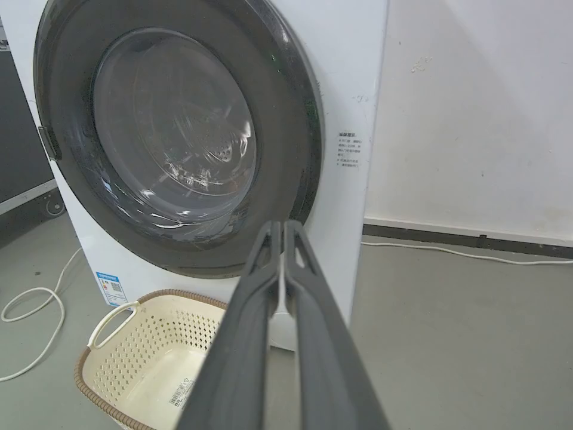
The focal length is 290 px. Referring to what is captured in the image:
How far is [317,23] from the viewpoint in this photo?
0.339 metres

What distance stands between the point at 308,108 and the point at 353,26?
0.338 ft

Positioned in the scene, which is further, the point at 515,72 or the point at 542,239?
the point at 542,239

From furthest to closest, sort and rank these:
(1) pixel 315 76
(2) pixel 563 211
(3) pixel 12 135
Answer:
(3) pixel 12 135, (2) pixel 563 211, (1) pixel 315 76

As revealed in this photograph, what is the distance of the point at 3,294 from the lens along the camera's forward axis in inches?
32.91

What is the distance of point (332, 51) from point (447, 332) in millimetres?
682

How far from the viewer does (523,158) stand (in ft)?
2.733

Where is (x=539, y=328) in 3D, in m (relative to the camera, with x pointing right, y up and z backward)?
(0.610, -0.274, -0.700)

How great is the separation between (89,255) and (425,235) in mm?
998

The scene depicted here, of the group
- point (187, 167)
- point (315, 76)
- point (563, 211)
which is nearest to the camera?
point (315, 76)

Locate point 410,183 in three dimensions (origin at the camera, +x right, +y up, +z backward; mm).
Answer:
(399, 101, -951)

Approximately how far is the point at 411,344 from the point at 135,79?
77.7cm

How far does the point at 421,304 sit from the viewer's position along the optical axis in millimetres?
781

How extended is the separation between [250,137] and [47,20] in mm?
344

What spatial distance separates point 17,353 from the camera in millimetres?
656

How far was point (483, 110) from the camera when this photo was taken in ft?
2.644

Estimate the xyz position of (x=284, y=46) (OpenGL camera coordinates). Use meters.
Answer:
(-0.002, 0.191, -0.328)

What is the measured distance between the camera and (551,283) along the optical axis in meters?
0.828

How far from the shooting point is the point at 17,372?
61.0cm

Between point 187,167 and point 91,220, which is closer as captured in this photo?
point 187,167

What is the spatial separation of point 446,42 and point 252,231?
2.418 feet

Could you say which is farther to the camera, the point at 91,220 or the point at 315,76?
the point at 91,220

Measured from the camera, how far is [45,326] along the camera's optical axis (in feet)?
2.389
